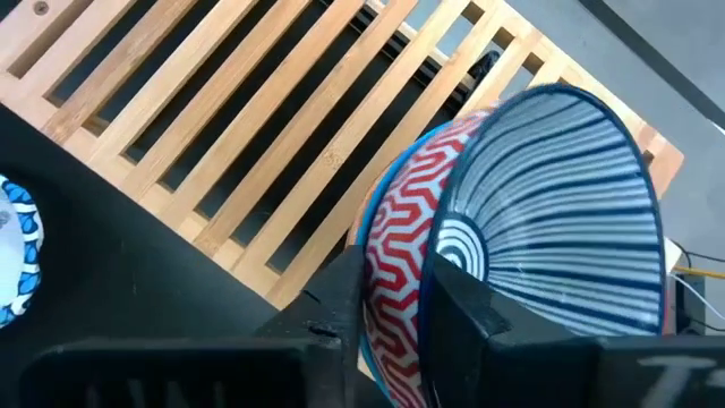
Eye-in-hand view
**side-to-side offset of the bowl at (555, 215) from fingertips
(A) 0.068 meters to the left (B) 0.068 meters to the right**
(B)

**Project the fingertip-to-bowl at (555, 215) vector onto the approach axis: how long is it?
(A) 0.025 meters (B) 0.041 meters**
(B)

